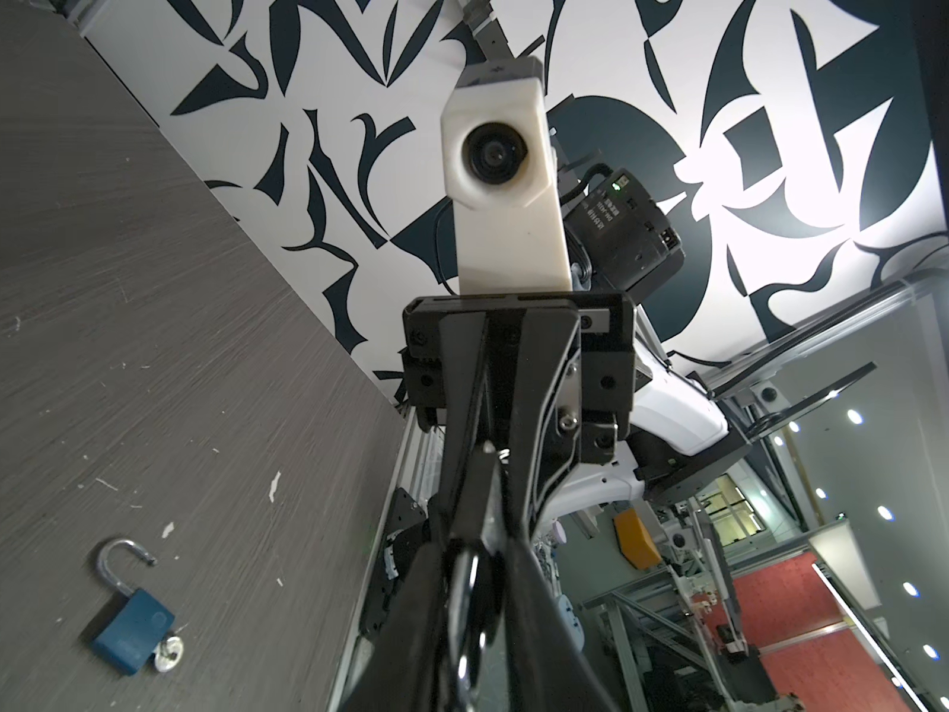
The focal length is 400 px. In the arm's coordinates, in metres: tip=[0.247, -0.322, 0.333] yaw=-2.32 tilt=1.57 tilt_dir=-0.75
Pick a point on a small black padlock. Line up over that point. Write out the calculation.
Small black padlock: pixel (479, 499)
Spot straight below the gripper: below the image
Error right in the image ≈ -0.011 m
Error up in the image ≈ 0.005 m
Image right, in the arm's axes = (cos(yaw), sin(yaw)) = (cos(-2.32), sin(-2.32)) = (-0.681, -0.732)
Image up, in the arm's axes = (-sin(yaw), cos(yaw)) = (0.732, -0.681)
Move = error right × image right + error up × image up = -0.011 × (-0.681, -0.732) + 0.005 × (0.732, -0.681) = (0.011, 0.005) m
Target = tip + move = (0.247, -0.322) + (0.011, 0.005) = (0.258, -0.317) m
Distance to move = √(0.011² + 0.005²) = 0.012 m
Lined up to begin with (within 0.02 m)? 0.012 < 0.02, so yes
